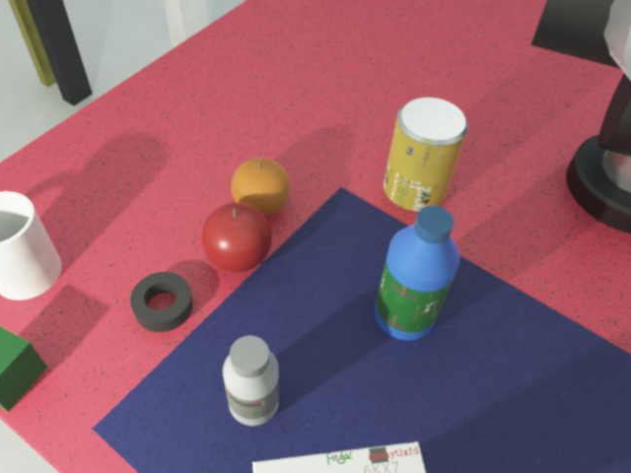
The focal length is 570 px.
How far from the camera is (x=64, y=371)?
0.52 meters

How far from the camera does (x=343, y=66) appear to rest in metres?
0.83

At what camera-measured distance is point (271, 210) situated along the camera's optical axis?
2.036 feet

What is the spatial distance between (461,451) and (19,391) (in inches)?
15.31

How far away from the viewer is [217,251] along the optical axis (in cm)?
55.5

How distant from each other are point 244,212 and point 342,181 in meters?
0.17

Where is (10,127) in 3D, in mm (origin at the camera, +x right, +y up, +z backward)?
(-893, 319, -1660)

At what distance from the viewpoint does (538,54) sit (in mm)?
867

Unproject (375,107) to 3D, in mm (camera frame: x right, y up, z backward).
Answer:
(80, 173, -774)

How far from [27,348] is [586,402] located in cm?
49.8

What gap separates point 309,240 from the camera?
628 millimetres

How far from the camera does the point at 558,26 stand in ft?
1.23

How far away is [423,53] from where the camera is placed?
0.86 m

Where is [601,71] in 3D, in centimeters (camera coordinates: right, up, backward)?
(41.9, 24.2, -84.7)

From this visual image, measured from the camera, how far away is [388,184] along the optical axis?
0.66 m

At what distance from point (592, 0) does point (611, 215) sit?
353 millimetres
